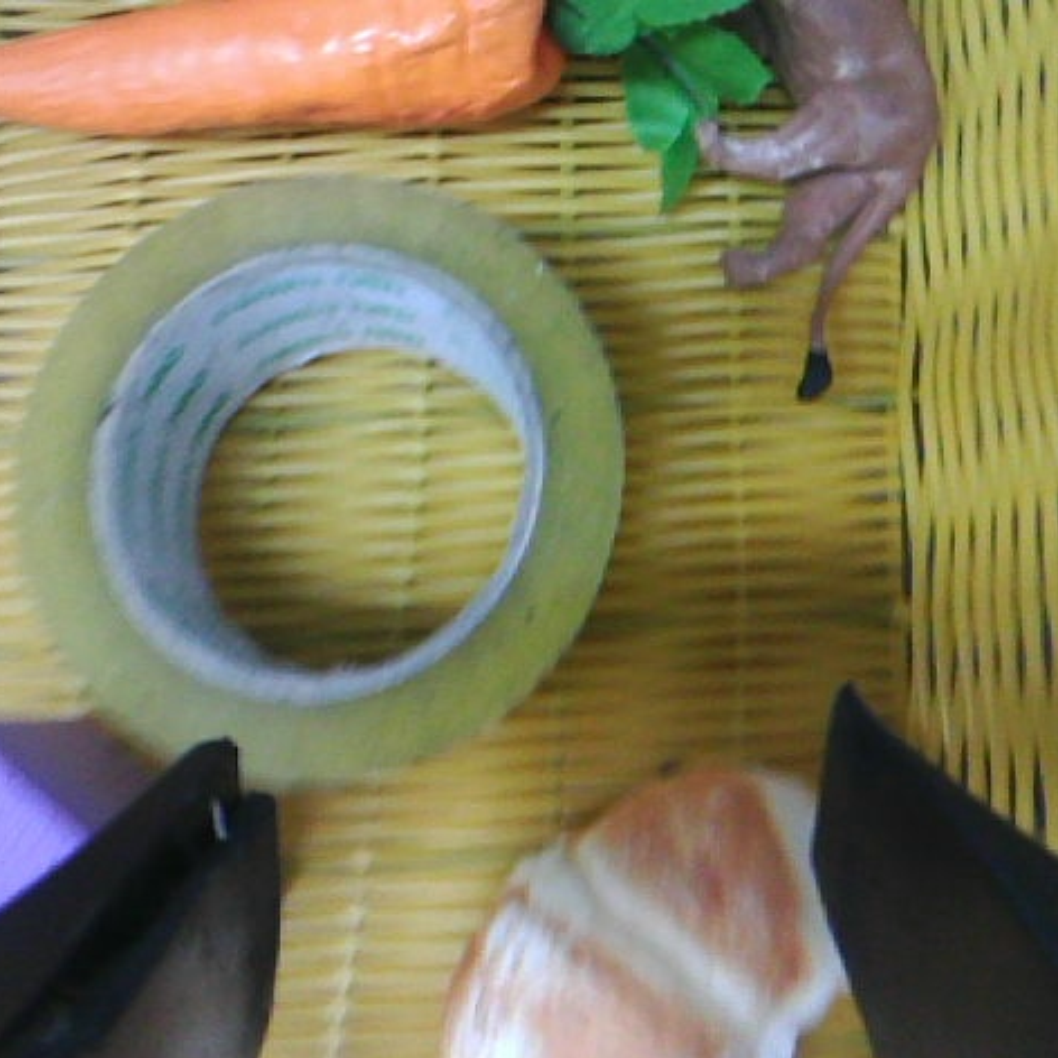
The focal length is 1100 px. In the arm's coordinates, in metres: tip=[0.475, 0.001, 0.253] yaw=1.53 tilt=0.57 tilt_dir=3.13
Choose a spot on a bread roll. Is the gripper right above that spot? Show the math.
Bread roll: at (651, 929)
Spot straight below the gripper: (557, 782)
Error right in the picture ≈ 0.015 m
Error up in the picture ≈ -0.022 m
Picture right, in the arm's axes = (cos(yaw), sin(yaw)) = (cos(1.53), sin(1.53)) = (0.041, 0.999)
Picture up, in the arm's axes = (-sin(yaw), cos(yaw)) = (-0.999, 0.041)
Move = error right * picture right + error up * picture up = 0.015 * (0.041, 0.999) + (-0.022) * (-0.999, 0.041) = (0.023, 0.014) m
New position = tip + move = (0.475, 0.001) + (0.023, 0.014) = (0.498, 0.015) m
Distance to move = sqrt(0.023^2 + 0.014^2) = 0.027 m
Lined up (within 0.02 m)? 0.027 >= 0.02, so no
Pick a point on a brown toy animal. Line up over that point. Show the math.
Brown toy animal: at (839, 137)
Spot straight below the gripper: (557, 782)
Error right in the picture ≈ 0.065 m
Error up in the picture ≈ 0.134 m
Picture right, in the arm's axes = (cos(yaw), sin(yaw)) = (cos(1.53), sin(1.53)) = (0.041, 0.999)
Picture up, in the arm's axes = (-sin(yaw), cos(yaw)) = (-0.999, 0.041)
Move = error right * picture right + error up * picture up = 0.065 * (0.041, 0.999) + 0.134 * (-0.999, 0.041) = (-0.131, 0.070) m
New position = tip + move = (0.475, 0.001) + (-0.131, 0.070) = (0.344, 0.071) m
Distance to move = sqrt((-0.131)^2 + 0.070^2) = 0.149 m
Lined up before moving (within 0.02 m)? 0.149 >= 0.02, so no
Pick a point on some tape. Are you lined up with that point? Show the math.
Tape: at (317, 469)
Spot straight below the gripper: (557, 782)
Error right in the picture ≈ -0.053 m
Error up in the picture ≈ 0.071 m
Picture right, in the arm's axes = (cos(yaw), sin(yaw)) = (cos(1.53), sin(1.53)) = (0.041, 0.999)
Picture up, in the arm's axes = (-sin(yaw), cos(yaw)) = (-0.999, 0.041)
Move = error right * picture right + error up * picture up = -0.053 * (0.041, 0.999) + 0.071 * (-0.999, 0.041) = (-0.073, -0.050) m
New position = tip + move = (0.475, 0.001) + (-0.073, -0.050) = (0.402, -0.049) m
Distance to move = sqrt((-0.073)^2 + (-0.050)^2) = 0.088 m
Lined up (within 0.02 m)? 0.088 >= 0.02, so no
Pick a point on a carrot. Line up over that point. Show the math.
Carrot: at (245, 66)
Spot straight below the gripper: (557, 782)
Error right in the picture ≈ -0.062 m
Error up in the picture ≈ 0.152 m
Picture right, in the arm's axes = (cos(yaw), sin(yaw)) = (cos(1.53), sin(1.53)) = (0.041, 0.999)
Picture up, in the arm's axes = (-sin(yaw), cos(yaw)) = (-0.999, 0.041)
Move = error right * picture right + error up * picture up = -0.062 * (0.041, 0.999) + 0.152 * (-0.999, 0.041) = (-0.154, -0.056) m
New position = tip + move = (0.475, 0.001) + (-0.154, -0.056) = (0.321, -0.055) m
Distance to move = sqrt((-0.154)^2 + (-0.056)^2) = 0.164 m
Lined up before moving (within 0.02 m)? 0.164 >= 0.02, so no
